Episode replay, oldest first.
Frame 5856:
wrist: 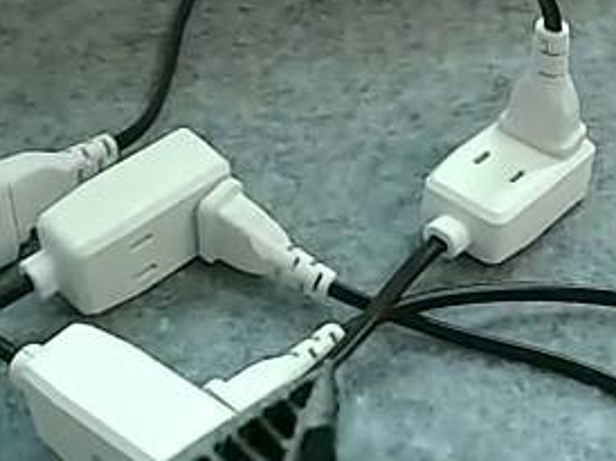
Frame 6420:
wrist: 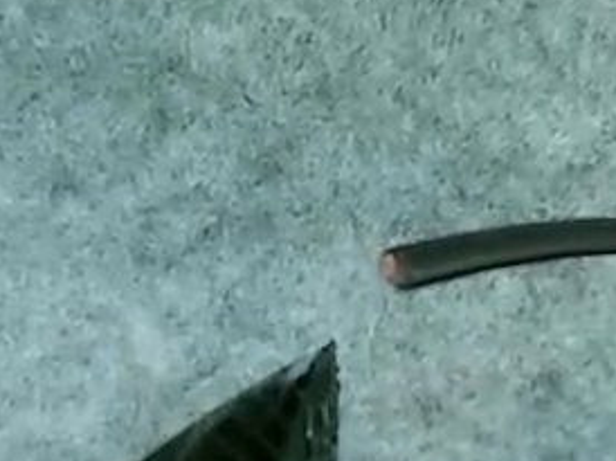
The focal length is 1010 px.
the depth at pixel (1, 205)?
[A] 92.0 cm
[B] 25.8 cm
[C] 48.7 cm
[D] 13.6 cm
[D] 13.6 cm
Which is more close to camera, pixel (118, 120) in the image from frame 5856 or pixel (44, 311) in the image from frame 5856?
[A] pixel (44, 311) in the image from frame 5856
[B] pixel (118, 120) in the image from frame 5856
[A] pixel (44, 311) in the image from frame 5856
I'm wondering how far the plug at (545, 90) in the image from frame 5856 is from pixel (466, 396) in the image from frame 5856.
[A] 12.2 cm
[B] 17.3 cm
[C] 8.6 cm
[C] 8.6 cm
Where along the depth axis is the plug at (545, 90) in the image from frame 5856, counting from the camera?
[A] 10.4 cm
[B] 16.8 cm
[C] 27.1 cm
[C] 27.1 cm
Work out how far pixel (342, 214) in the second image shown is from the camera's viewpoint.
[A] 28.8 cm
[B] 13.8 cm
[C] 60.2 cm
[B] 13.8 cm
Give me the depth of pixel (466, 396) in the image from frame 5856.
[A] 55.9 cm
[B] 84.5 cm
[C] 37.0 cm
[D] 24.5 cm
[D] 24.5 cm
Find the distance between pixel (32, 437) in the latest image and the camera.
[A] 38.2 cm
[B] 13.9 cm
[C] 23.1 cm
[B] 13.9 cm
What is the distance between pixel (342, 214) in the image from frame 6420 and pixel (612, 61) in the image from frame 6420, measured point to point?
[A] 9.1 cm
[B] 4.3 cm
[B] 4.3 cm
